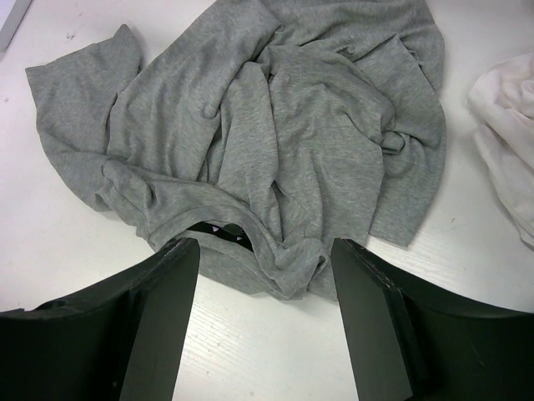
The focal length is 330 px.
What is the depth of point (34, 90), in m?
0.476
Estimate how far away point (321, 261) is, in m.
0.319
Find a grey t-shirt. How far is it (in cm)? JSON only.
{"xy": [286, 121], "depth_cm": 34.9}
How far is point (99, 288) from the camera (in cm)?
8.7
